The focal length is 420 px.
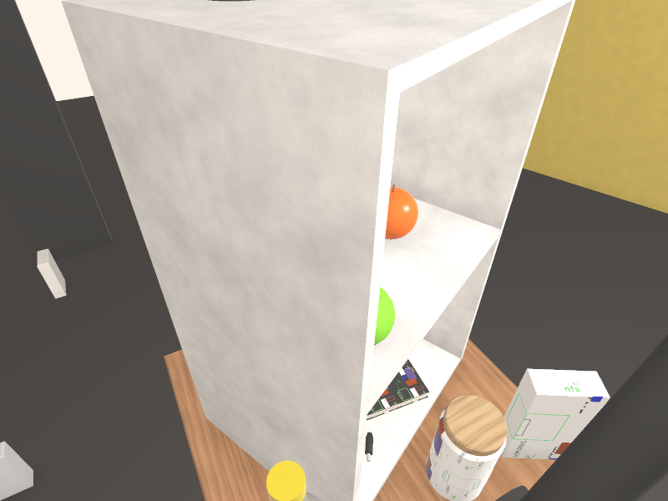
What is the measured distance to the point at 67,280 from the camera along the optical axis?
2.14m

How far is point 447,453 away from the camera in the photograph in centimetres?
53.3

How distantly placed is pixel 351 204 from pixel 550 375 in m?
0.46

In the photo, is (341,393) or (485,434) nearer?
(341,393)

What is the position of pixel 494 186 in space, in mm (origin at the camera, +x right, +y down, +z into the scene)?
(211, -84, 557)

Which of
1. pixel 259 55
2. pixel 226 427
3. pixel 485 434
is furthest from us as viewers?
pixel 226 427

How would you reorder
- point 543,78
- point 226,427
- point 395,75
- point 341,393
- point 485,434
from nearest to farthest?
point 395,75 → point 341,393 → point 543,78 → point 485,434 → point 226,427

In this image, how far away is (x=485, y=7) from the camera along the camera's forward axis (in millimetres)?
307

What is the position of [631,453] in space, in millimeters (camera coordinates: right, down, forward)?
(204, 139, 291)

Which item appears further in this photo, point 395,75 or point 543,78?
point 543,78

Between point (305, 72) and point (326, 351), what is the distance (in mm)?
214

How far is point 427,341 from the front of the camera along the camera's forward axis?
0.79 m

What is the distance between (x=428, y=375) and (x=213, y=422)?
0.37 metres

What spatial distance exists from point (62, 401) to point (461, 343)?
1583mm

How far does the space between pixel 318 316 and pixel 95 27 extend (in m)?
0.27

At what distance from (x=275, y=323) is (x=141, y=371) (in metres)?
1.59

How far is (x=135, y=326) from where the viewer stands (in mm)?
1905

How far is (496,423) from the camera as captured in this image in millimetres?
526

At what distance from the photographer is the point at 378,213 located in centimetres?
23.5

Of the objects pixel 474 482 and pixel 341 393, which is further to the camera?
pixel 474 482

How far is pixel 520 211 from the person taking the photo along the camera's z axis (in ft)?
8.67

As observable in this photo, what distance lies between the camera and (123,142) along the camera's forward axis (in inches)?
14.67

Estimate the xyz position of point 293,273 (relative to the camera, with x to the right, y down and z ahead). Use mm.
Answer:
(-30, 17, 314)
